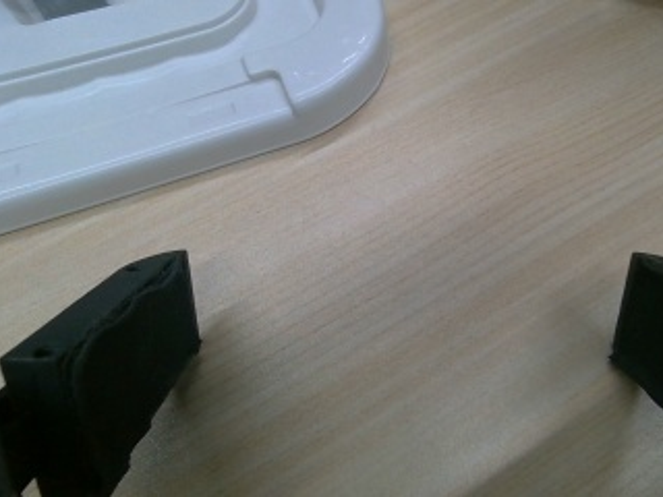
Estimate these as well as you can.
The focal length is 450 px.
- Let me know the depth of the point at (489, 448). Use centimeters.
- about 8.6 centimeters
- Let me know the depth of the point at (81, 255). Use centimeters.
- about 11.2 centimeters
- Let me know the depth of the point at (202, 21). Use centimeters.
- about 12.9 centimeters
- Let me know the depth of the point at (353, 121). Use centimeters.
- about 12.5 centimeters
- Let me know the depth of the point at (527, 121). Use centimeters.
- about 12.2 centimeters
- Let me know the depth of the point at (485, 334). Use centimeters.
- about 9.6 centimeters
